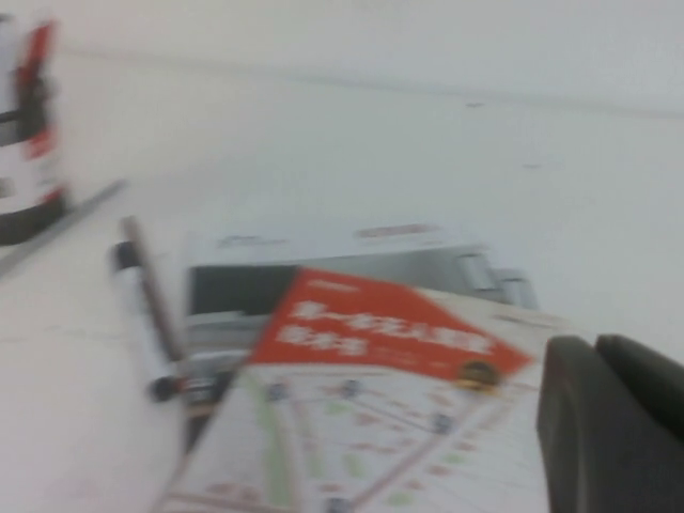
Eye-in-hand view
Input: Pixel (90, 75) or pixel (76, 468): which one is nearer the camera?
(A) pixel (90, 75)
(B) pixel (76, 468)
Output: (B)
Input: Pixel (327, 171) or pixel (496, 436): which one is nearer the camera?
(A) pixel (496, 436)
(B) pixel (327, 171)
Output: (A)
Input: Pixel (56, 441) or pixel (276, 135): which one is nearer the camera?
(A) pixel (276, 135)
(B) pixel (56, 441)
Output: (B)
Input: From pixel (56, 441), how far is pixel (90, 75)?
(A) 13 cm
(B) 56 cm
(C) 21 cm
(D) 34 cm
Output: (B)
Input: What distance separates pixel (329, 432) from the camera?
(A) 55 cm
(B) 34 cm
(C) 88 cm
Output: (B)
Input: Please give distance of pixel (327, 171) from pixel (496, 436).
(A) 57 cm
(B) 33 cm
(C) 97 cm
(D) 164 cm
Output: (B)
